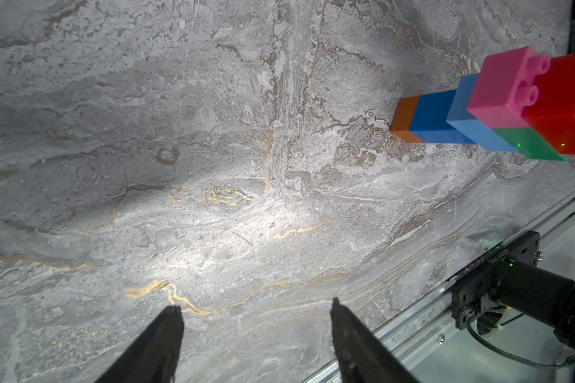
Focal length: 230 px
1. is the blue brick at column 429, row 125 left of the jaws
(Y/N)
N
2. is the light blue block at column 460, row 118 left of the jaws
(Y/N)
N
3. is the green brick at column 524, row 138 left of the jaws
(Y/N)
N
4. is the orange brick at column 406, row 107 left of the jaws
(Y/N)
N
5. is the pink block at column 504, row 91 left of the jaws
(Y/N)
N
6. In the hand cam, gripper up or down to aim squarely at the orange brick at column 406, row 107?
Up
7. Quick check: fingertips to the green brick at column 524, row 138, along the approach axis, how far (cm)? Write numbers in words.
Eight centimetres
